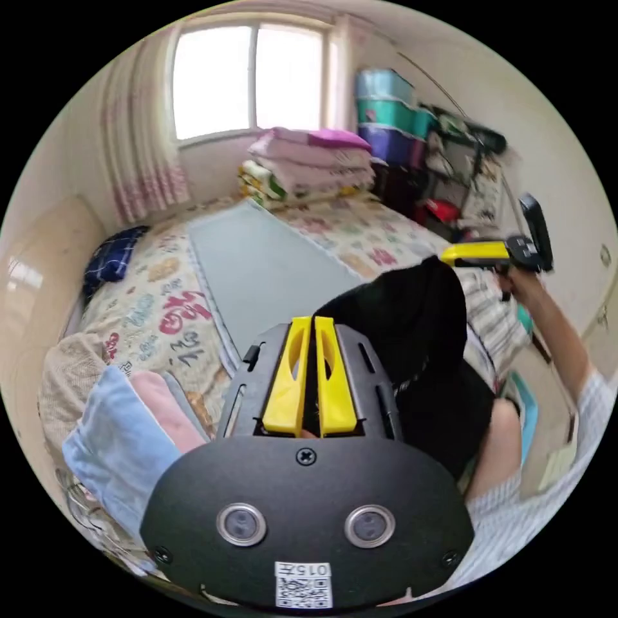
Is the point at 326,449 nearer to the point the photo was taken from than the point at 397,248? yep
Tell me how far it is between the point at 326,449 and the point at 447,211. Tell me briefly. approx 2129 mm
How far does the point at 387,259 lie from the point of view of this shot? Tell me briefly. Roughly 759 mm from the viewpoint.
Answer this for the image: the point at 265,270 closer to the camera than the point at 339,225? yep
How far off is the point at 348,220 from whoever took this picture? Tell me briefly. I'd say 991 mm.
